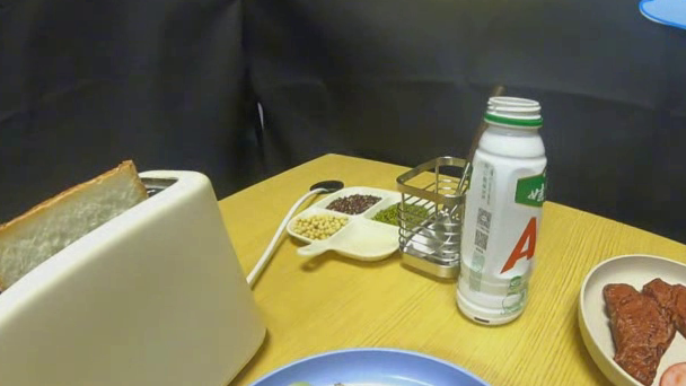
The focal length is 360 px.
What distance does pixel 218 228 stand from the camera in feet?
0.77

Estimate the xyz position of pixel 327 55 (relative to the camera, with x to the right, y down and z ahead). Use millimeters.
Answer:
(-37, -335, 714)

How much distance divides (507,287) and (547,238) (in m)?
0.19

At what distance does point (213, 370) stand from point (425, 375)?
0.503 feet

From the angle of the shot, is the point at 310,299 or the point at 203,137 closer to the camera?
the point at 310,299

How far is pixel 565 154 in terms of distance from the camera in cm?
49.3

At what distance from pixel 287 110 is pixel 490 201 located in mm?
694

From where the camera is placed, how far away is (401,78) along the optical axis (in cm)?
63.6

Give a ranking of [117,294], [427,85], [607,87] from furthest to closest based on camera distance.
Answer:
[427,85], [607,87], [117,294]

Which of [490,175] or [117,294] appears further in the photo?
[490,175]

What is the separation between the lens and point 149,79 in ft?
2.27

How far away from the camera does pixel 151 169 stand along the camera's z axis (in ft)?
2.46

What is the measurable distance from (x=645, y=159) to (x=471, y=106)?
0.991 ft

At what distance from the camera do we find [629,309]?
0.23 m

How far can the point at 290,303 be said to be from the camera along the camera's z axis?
34.6cm

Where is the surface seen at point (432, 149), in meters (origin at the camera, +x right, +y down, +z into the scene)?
(0.161, -0.096, 0.654)

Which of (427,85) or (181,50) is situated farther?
(181,50)

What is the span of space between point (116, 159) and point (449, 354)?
77.1cm

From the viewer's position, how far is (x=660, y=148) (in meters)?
0.38

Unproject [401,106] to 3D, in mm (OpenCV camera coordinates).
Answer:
(103, -190, 661)

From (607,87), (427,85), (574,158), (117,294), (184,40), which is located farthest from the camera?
(184,40)

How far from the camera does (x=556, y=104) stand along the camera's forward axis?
0.48 metres

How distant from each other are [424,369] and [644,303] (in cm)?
22.8
